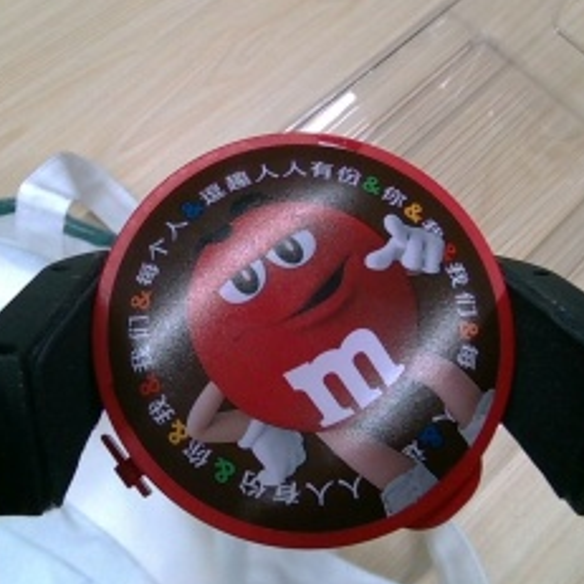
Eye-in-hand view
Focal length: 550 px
how wide would u say the round red candy tin is
Approximately 2.6in

